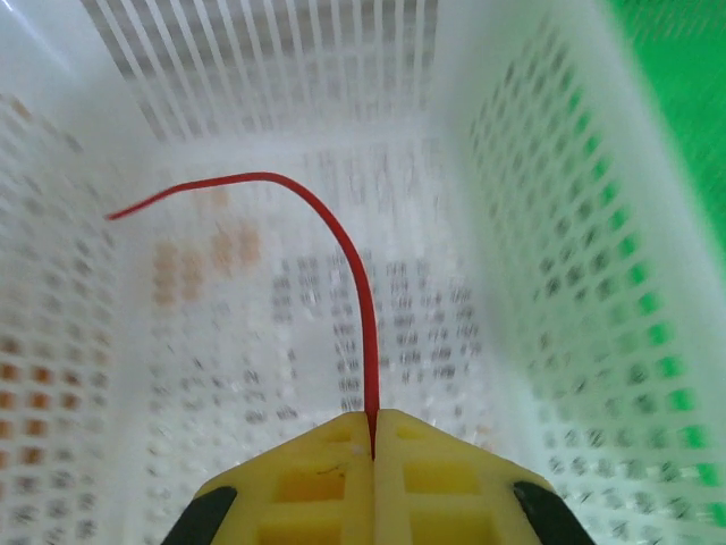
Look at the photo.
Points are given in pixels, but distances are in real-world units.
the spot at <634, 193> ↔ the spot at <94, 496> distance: 25 centimeters
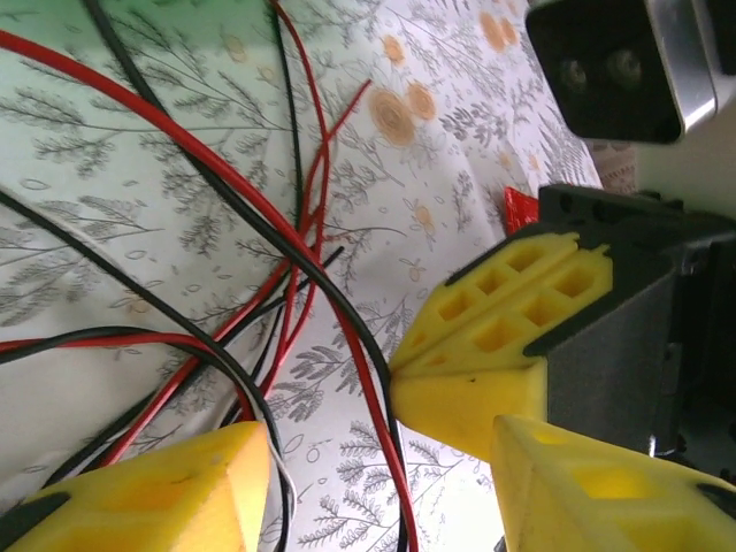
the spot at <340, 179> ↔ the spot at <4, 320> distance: 16 centimeters
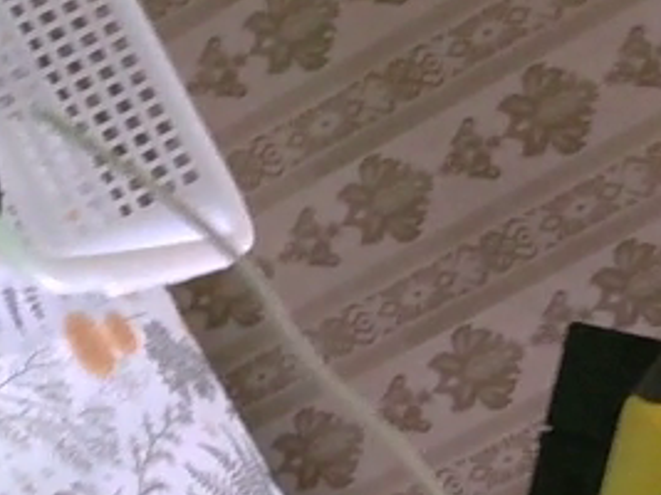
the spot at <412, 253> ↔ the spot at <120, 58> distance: 25 centimeters
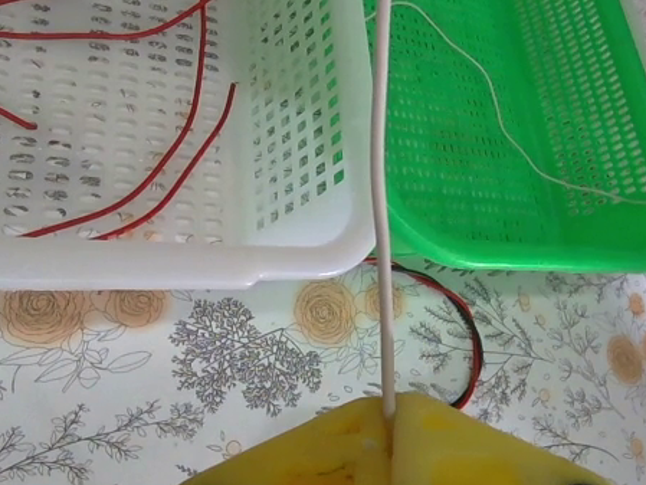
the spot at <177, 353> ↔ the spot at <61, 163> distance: 12 centimeters
